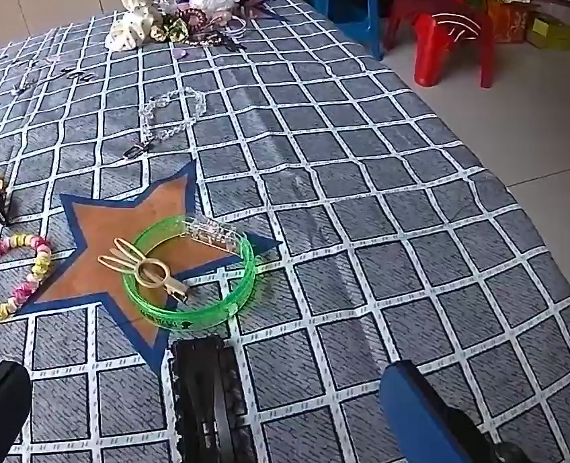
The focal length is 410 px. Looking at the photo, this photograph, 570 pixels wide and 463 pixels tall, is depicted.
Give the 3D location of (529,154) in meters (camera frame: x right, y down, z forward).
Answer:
(0.894, -0.275, 1.287)

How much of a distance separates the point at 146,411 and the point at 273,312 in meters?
0.084

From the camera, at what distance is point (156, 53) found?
0.446 metres

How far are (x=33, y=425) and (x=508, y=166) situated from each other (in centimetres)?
142.2

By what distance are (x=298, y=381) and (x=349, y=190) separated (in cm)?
14.3

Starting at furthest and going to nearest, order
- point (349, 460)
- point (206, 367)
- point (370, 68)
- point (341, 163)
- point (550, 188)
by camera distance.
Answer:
point (550, 188) → point (370, 68) → point (341, 163) → point (206, 367) → point (349, 460)

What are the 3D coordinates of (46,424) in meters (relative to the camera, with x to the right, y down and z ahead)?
(-0.116, 0.099, 0.167)

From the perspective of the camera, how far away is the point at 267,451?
17.2 centimetres

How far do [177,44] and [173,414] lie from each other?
435 millimetres

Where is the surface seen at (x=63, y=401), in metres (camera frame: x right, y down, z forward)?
(-0.110, 0.088, 0.177)

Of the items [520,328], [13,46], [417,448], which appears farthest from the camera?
[13,46]

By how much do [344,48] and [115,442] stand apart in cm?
45.5

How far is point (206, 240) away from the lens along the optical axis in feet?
0.824

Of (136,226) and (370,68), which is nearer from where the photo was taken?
(136,226)

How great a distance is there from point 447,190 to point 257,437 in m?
0.214

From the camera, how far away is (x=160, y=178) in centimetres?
29.2

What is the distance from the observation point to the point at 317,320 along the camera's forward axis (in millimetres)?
217

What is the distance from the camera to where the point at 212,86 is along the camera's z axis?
383mm

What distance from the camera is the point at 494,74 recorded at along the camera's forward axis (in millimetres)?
1674

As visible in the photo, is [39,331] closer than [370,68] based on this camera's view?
Yes

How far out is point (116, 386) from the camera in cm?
18.6

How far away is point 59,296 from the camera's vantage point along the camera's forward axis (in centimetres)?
22.0
